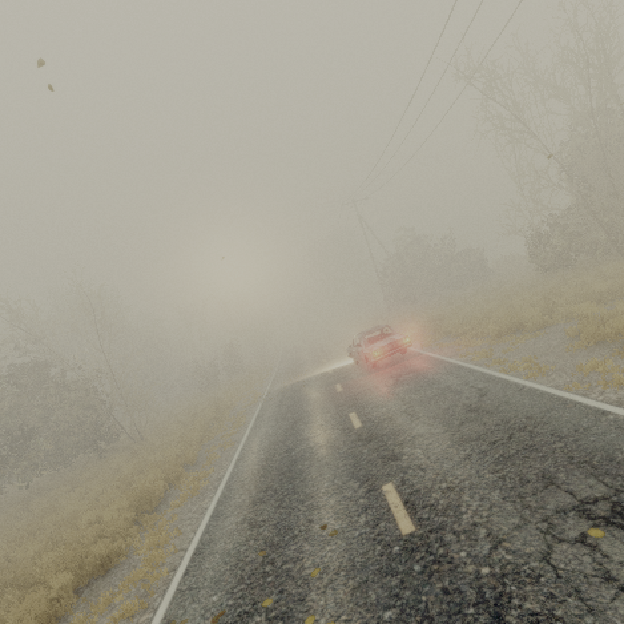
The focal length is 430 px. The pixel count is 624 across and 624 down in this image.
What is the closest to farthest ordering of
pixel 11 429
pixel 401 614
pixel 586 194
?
1. pixel 401 614
2. pixel 586 194
3. pixel 11 429

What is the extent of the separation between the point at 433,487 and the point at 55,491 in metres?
19.2

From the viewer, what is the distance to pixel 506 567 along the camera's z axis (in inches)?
149

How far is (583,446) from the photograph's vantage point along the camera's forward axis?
208 inches

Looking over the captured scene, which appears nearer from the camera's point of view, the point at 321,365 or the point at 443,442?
the point at 443,442

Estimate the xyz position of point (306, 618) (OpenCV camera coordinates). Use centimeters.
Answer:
(-4, 327, 436)

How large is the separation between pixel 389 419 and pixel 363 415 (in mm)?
1241

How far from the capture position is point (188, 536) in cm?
854

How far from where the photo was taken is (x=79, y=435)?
76.5ft

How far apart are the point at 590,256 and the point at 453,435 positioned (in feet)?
66.2

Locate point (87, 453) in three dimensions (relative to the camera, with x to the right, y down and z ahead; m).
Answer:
(-12.15, 7.85, 24.26)

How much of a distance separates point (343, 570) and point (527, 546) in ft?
7.01

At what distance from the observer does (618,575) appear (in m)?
3.17

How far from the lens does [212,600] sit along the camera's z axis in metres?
5.59

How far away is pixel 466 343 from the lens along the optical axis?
1481cm

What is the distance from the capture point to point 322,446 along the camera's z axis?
9.77 m

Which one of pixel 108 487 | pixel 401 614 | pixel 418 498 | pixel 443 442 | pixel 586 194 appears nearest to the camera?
pixel 401 614

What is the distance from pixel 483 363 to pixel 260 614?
9090 millimetres

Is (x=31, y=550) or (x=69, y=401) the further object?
(x=69, y=401)

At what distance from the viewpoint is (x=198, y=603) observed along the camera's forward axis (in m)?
5.70

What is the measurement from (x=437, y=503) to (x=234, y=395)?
73.1ft

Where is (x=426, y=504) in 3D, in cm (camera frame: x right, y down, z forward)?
(156, 261, 544)

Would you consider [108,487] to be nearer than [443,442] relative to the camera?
No
